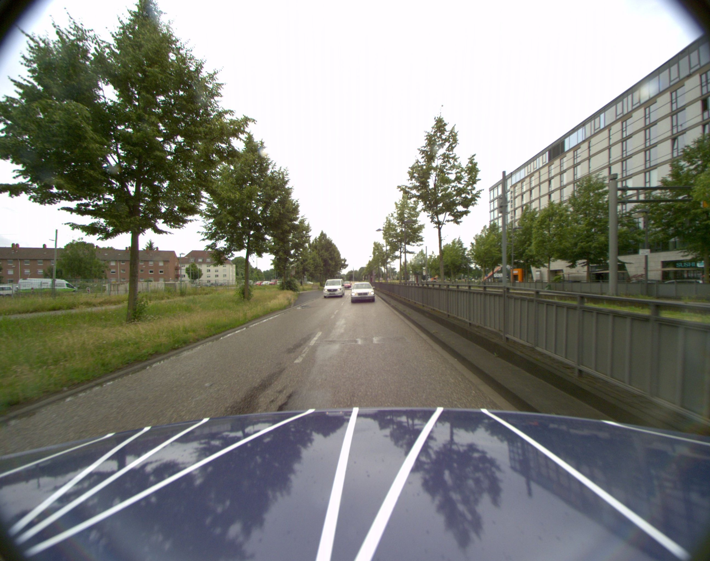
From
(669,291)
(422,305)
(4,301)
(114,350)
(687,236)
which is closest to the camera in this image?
(114,350)

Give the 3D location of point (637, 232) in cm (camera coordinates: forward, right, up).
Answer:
(2605, 2940, 526)

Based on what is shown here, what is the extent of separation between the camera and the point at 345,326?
360 inches

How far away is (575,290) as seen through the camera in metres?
17.3

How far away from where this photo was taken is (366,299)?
18.9 meters

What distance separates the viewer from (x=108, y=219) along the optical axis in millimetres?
9939

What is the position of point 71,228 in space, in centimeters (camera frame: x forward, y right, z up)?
(978, -1119, 215)

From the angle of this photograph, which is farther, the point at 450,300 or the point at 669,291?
the point at 669,291

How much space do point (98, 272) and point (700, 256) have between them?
10036 cm

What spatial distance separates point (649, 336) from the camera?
624cm

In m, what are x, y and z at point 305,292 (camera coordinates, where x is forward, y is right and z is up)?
(33.33, -6.80, -1.22)

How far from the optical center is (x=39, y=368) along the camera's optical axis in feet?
14.6

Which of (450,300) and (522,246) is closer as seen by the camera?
(450,300)

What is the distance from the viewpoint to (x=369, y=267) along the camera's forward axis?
58.6 m

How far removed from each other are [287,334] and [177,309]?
965 cm

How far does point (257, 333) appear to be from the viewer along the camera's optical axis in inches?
338

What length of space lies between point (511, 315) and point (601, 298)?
48.4 ft

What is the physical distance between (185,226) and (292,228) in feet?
26.4

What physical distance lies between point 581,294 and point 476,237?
1329 centimetres

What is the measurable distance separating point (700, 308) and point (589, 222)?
25.4m

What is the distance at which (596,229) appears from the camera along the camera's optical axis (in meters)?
26.6

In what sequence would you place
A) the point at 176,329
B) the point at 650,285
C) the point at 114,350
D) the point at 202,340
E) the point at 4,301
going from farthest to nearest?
1. the point at 4,301
2. the point at 650,285
3. the point at 176,329
4. the point at 202,340
5. the point at 114,350

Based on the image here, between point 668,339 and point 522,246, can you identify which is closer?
point 668,339
